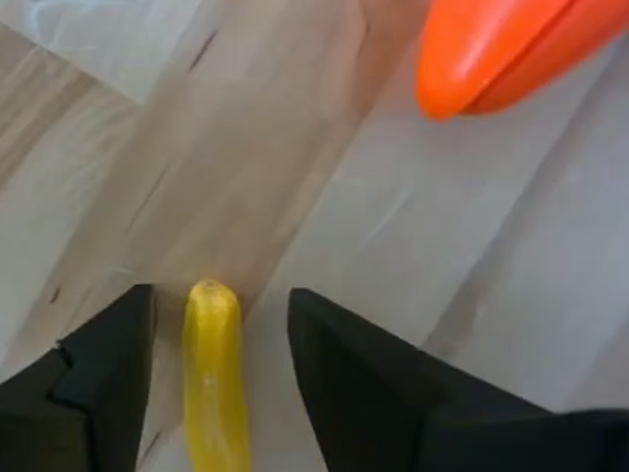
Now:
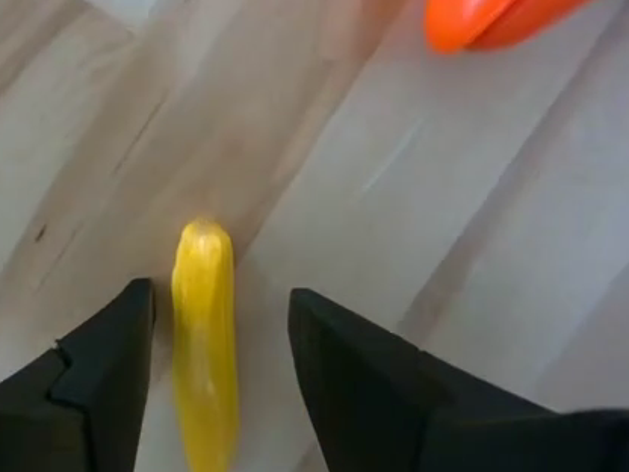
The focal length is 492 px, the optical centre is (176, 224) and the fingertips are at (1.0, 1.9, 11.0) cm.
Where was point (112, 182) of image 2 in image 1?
[122, 244]
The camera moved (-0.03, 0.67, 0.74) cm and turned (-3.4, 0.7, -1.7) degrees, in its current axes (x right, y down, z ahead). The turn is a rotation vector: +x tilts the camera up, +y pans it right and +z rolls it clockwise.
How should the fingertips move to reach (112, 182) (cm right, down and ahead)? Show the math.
Match in image 1: (122, 244)
Lens distortion: small
With the camera's turn undone = (122, 244) rotated by (3.4, -0.7, 1.7) degrees = (116, 213)
Parallax in y = 213 − 182 = 31 px
Pixels from centre = 213 − 224 = -11 px
Depth = (focal length × move down − pixels from centre × move ahead) / parallax = (492 × 0.67 − (-11) × 0.74) / 31 = (329.64 − (-8.14)) / 31 = 337.78 / 31 = 10.9 cm
Right of the camera = (x − centre x) × depth / focal length = (112 − 176) × 10.9 / 492 = -1.4 cm
Down from the camera = (y − centre y) × depth / focal length = (182 − 224) × 10.9 / 492 = -0.9 cm
From the fingertips = (right, down, depth) − fingertips = (-1.4, -0.9, 10.9) − (1.0, 1.9, 11.0) = (-2.4, -2.8, -0.1) cm
Between the fingers? no
